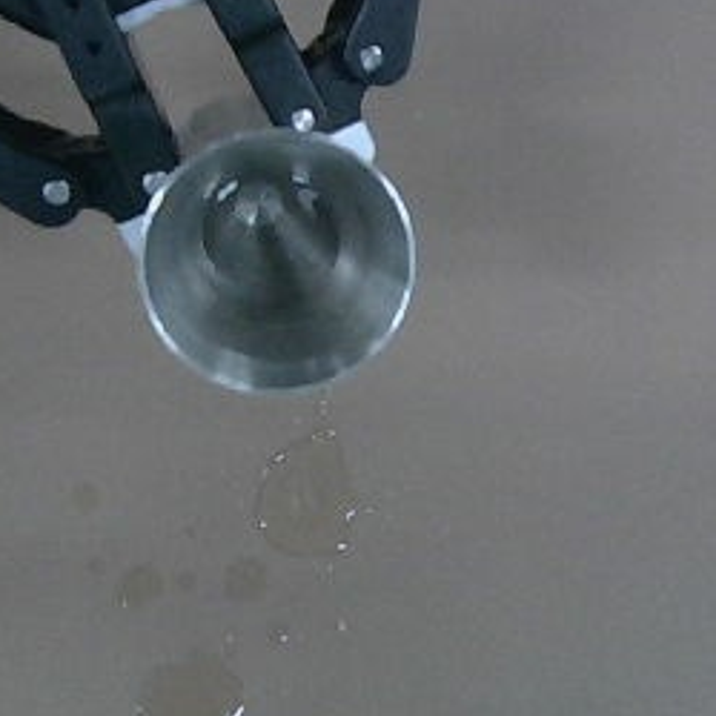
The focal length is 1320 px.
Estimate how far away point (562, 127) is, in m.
0.451
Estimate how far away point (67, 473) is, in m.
0.395
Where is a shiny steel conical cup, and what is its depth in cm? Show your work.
Position in the image: (276, 259)
Edges: (141, 260), (413, 260)
Span in pixels = 413 − 141 = 272 px
Real span ≈ 4.6 cm
Distance = focal length × real span ÷ span in pixels = 1320 × 4.6 ÷ 272 = 22.3 cm
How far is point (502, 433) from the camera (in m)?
0.423
